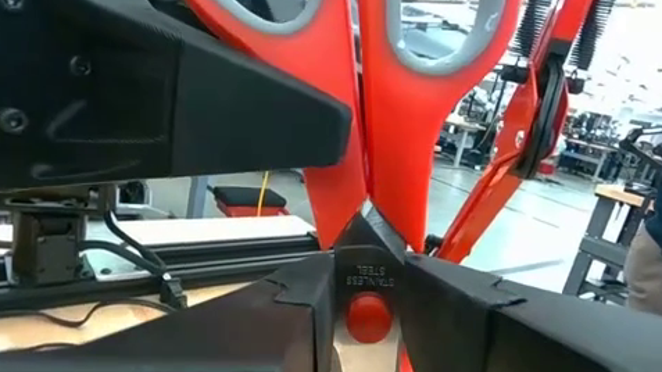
> Looking at this photo, what's the depth of the spot at pixel x=411, y=106?
about 90mm
> Looking at this photo, what's the depth of the spot at pixel x=211, y=242?
about 526mm
> Looking at this photo, what's the depth of the scissors located at x=380, y=108?
about 90mm
> Looking at this photo, what's the depth of the spot at pixel x=136, y=267?
about 423mm
> Looking at this photo, what's the depth of the spot at pixel x=326, y=22?
about 90mm
> Looking at this photo, what's the depth of the spot at pixel x=99, y=110?
about 90mm
> Depth to the spot at pixel x=410, y=313, please.
about 89mm
